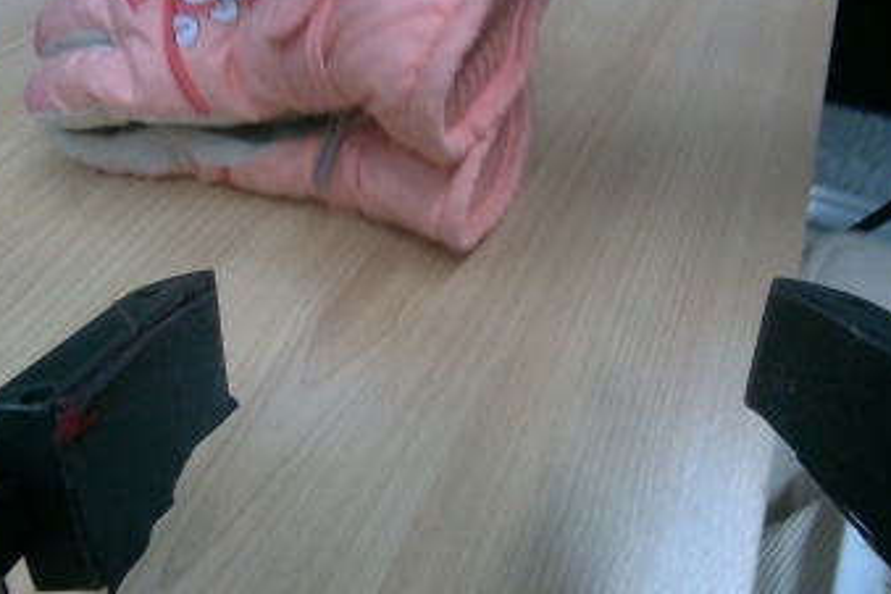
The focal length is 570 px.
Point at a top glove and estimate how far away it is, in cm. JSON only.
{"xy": [180, 43], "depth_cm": 18.3}
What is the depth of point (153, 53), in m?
0.18
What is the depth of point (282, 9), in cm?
16.7
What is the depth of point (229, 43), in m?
0.18
